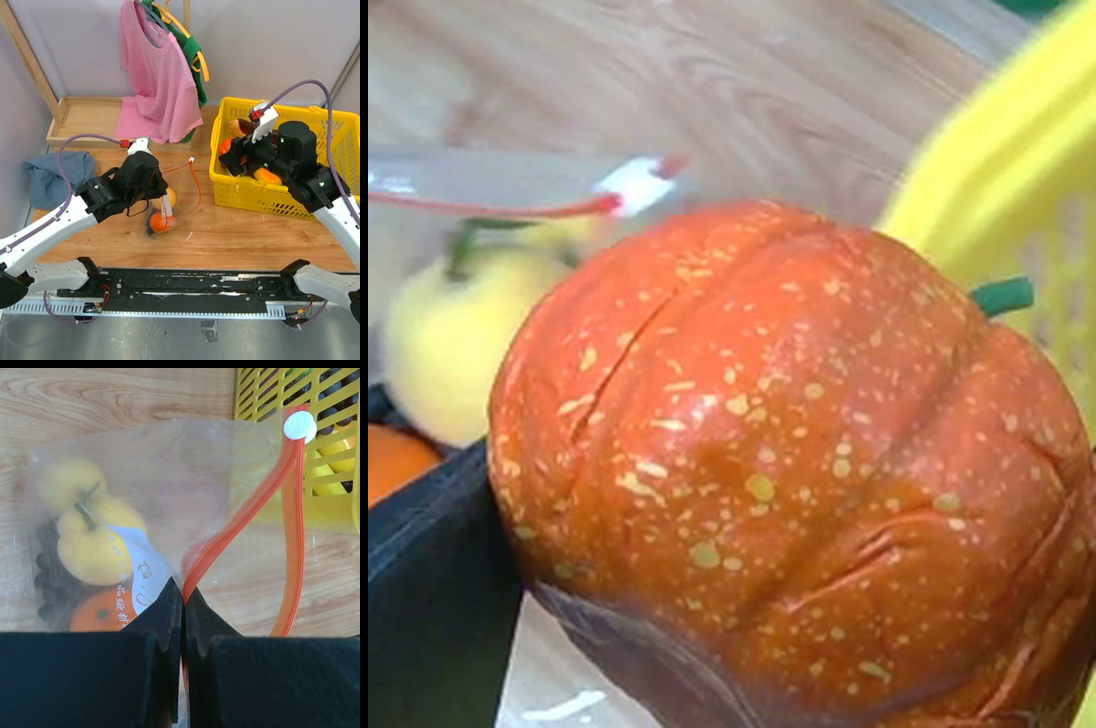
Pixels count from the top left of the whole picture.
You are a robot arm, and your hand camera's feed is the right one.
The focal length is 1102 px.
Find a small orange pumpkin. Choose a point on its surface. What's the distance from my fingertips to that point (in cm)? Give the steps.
Where the fingertips would meet: pixel (814, 463), depth ≈ 14.9 cm
Small orange pumpkin: pixel (786, 441), depth ≈ 10.9 cm
Forward = object depth - fingertip depth = 10.9 - 14.9 = -4.0 cm
Right of the fingertips ≈ -0.1 cm
Down from the fingertips ≈ -0.7 cm
Total distance = √(forward² + right² + down²) = √((-4.0)² + (-0.1)² + (-0.7)²) = 4.1 cm
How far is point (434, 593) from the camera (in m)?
0.109
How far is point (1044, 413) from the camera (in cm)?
12.4
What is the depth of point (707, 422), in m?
0.109
